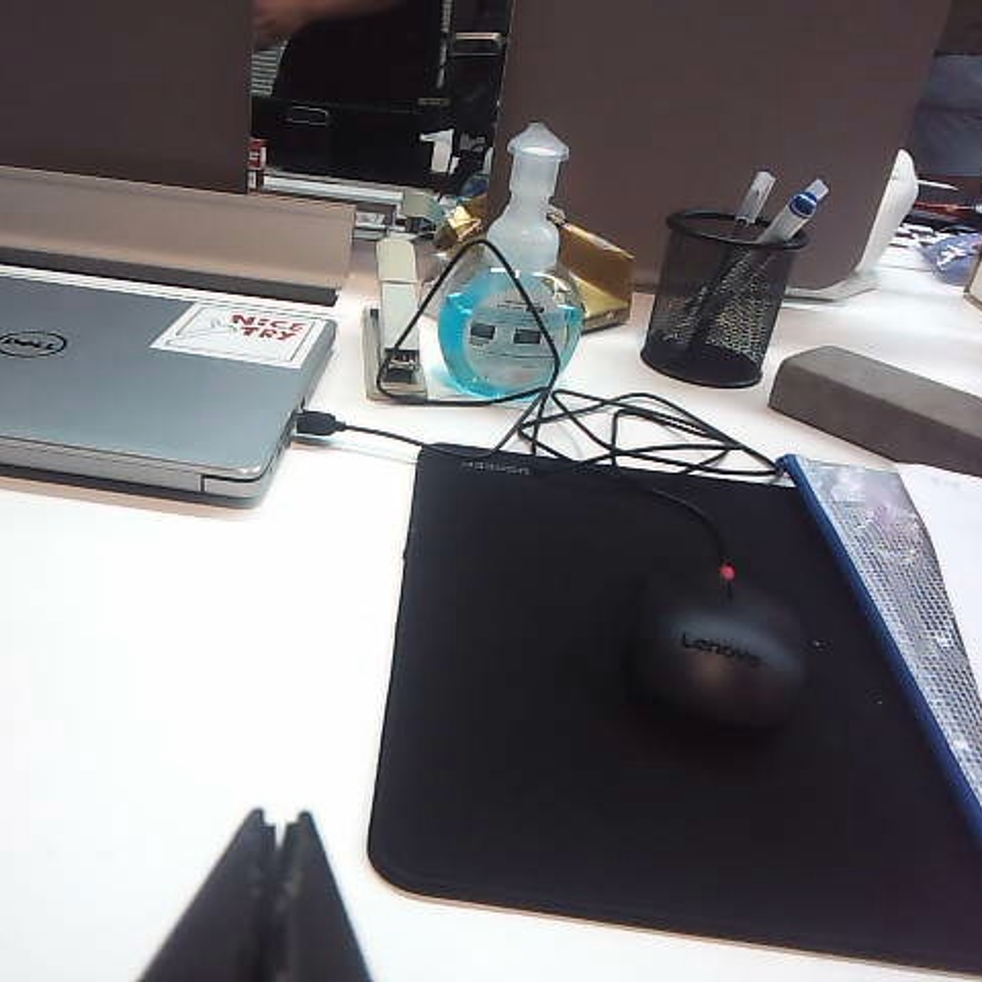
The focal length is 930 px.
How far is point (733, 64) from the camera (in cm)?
72.3
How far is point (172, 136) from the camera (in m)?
0.79
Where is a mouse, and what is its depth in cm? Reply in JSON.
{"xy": [719, 645], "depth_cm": 33.3}
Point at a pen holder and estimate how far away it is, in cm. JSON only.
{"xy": [723, 277], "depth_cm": 62.3}
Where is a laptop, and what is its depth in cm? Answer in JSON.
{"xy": [82, 383], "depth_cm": 50.1}
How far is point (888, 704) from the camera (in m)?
0.36
